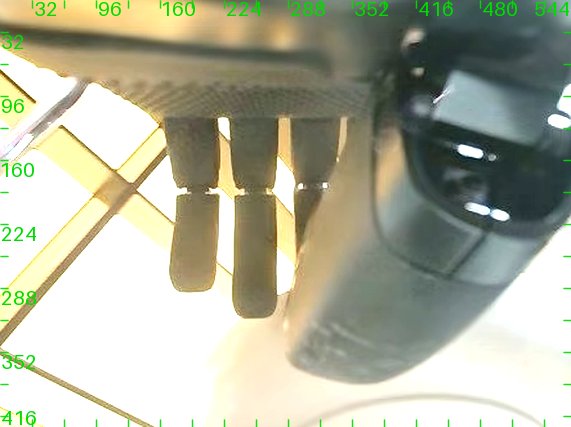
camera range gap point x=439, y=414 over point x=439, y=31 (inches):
2.8
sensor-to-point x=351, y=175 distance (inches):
2.7
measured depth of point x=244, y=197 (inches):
5.1
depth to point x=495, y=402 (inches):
4.6
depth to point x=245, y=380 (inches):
4.9
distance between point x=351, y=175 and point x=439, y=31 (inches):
1.0
